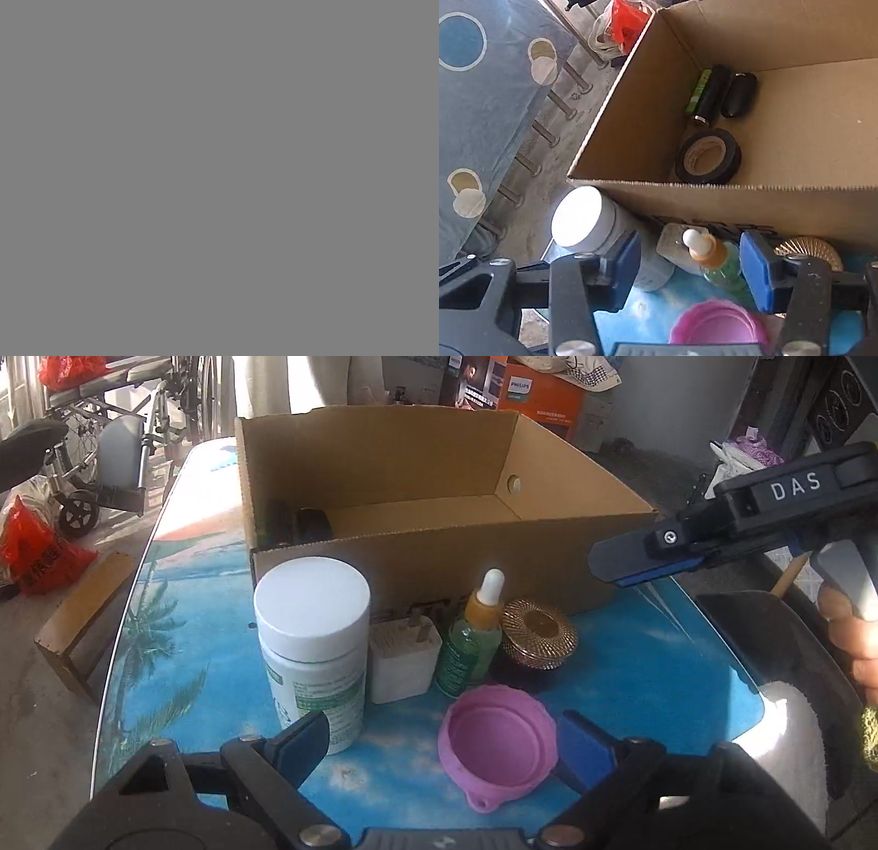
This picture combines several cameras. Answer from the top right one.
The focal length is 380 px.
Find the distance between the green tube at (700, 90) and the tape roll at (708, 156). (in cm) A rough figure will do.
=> My estimate is 10 centimeters.
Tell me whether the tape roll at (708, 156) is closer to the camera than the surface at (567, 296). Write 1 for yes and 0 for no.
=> 0
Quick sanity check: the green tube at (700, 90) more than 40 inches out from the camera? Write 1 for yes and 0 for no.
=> 0
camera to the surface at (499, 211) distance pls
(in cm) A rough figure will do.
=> About 146 centimeters from the camera.
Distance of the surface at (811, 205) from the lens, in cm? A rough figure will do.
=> 22 centimeters or so.
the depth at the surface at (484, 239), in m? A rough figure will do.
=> It's roughly 1.41 meters from the lens.
